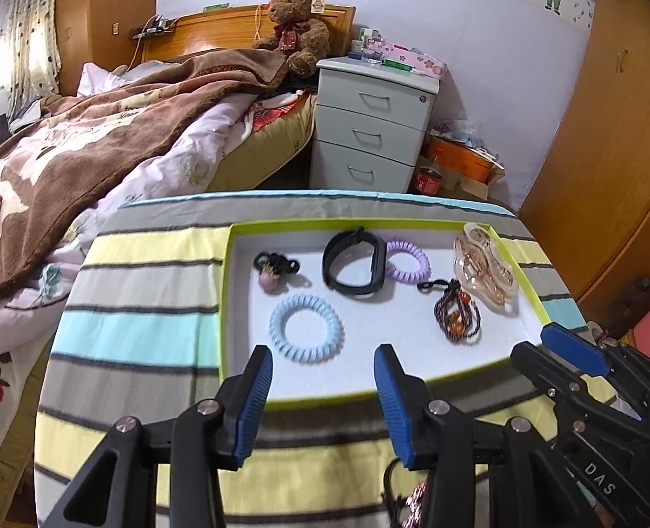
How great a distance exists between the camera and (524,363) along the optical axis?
0.125 metres

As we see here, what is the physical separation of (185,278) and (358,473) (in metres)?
0.206

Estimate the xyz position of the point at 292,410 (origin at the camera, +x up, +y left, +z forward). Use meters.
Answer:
(-0.095, 0.021, 0.169)

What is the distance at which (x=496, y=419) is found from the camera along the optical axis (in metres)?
0.171

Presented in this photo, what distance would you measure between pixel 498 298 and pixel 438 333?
0.074 metres

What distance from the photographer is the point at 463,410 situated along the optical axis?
0.177 meters

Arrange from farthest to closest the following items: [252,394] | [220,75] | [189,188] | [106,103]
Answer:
[106,103] → [220,75] → [189,188] → [252,394]

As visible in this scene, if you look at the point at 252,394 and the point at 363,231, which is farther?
the point at 363,231

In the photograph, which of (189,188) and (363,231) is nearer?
(363,231)

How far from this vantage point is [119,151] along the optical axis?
50.3cm

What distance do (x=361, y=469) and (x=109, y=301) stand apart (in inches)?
9.66

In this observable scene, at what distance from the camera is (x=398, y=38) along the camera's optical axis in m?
0.959

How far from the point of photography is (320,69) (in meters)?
0.792

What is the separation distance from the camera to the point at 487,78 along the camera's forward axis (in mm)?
933

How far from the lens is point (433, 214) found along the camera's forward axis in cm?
33.8

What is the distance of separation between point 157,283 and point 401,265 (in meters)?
0.227

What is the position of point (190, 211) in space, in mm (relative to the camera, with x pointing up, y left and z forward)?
(60, 149, 292)

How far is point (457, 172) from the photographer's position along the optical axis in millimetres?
1069

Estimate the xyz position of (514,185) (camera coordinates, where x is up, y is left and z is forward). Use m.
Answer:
(0.415, -0.970, 1.202)

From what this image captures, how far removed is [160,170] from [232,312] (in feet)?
1.307

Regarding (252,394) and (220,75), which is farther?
(220,75)

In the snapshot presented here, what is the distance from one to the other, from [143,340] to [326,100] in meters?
0.934

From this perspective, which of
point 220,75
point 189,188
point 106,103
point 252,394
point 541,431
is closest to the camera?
point 252,394
